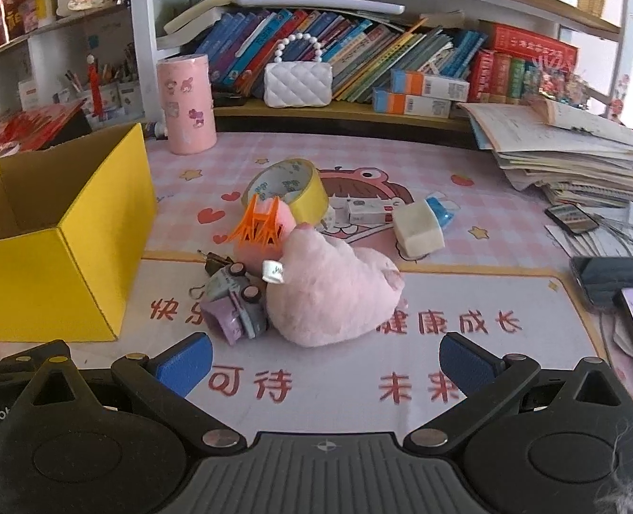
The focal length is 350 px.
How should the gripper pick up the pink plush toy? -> Close the jaws gently around its soft body, and check that no neighbouring items are caught along with it.
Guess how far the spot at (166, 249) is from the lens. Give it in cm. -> 35.8
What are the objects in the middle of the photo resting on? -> A desk with a printed mat
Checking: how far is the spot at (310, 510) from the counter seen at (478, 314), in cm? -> 29.2
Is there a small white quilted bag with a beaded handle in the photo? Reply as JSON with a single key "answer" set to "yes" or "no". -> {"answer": "yes"}
